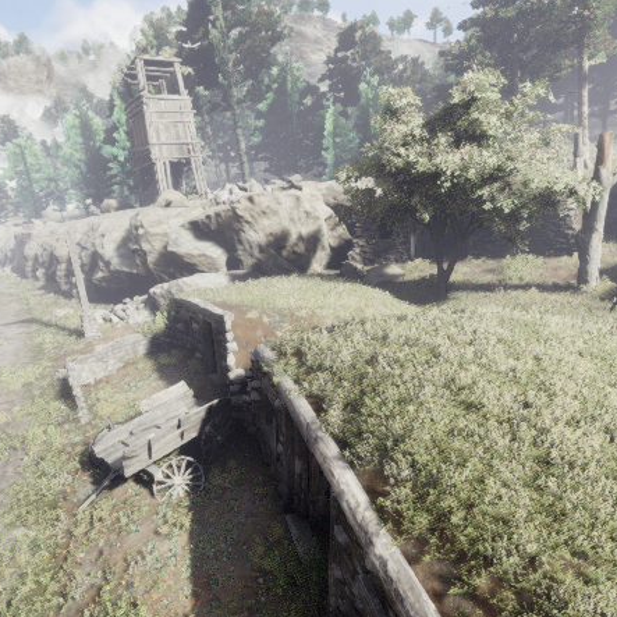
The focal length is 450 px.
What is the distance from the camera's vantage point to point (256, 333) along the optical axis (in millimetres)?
12504

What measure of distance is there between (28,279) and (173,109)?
61.0 ft

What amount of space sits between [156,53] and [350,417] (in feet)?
134

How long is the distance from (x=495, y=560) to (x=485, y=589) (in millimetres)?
269

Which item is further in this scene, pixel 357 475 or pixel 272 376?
pixel 272 376

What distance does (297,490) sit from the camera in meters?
8.80

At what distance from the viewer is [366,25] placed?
3655 centimetres

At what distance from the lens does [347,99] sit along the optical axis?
1499 inches

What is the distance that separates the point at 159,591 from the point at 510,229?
45.7ft

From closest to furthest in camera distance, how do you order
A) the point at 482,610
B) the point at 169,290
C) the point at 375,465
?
the point at 482,610, the point at 375,465, the point at 169,290

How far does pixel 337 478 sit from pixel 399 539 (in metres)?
1.25

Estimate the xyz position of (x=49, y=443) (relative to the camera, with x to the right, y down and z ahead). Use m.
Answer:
(-6.99, 3.63, 11.35)

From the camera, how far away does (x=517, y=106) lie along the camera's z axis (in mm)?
14572

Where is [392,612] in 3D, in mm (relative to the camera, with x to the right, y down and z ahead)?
(836, 3123, 4674)

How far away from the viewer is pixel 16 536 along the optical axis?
325 inches

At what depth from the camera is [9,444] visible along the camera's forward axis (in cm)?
1145

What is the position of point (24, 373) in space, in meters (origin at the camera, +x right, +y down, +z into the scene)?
(-10.21, 2.34, 15.05)

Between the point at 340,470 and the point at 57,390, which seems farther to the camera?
the point at 57,390

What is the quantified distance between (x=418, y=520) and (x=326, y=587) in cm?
309

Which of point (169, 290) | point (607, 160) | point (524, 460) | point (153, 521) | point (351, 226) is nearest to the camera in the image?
point (524, 460)

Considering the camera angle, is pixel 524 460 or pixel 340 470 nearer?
pixel 524 460

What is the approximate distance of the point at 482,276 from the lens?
1827cm

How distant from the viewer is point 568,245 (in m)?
18.2
